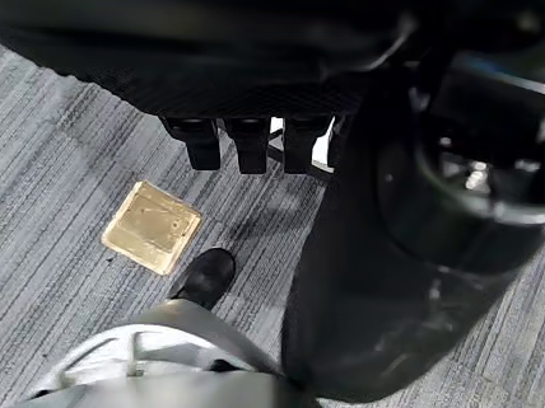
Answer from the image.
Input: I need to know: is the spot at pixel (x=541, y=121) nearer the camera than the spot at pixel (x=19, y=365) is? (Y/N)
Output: Y
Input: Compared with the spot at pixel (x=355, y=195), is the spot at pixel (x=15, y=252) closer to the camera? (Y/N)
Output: N
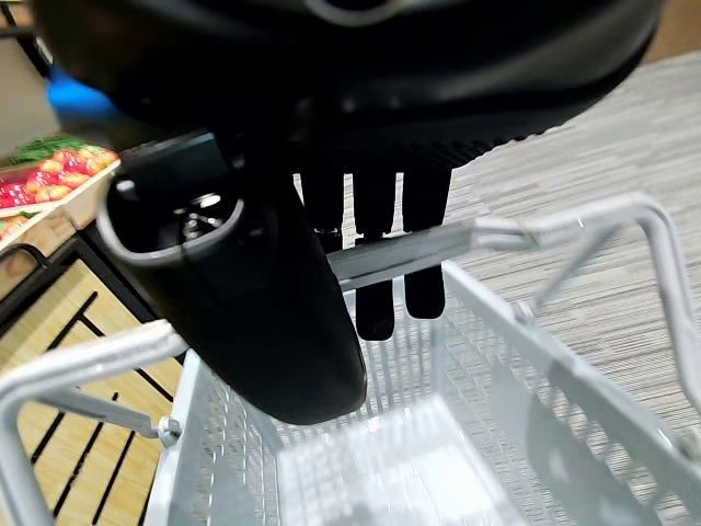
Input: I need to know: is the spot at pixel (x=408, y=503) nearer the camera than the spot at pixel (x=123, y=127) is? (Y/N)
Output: N
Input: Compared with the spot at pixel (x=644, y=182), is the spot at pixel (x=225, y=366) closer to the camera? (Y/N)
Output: Y
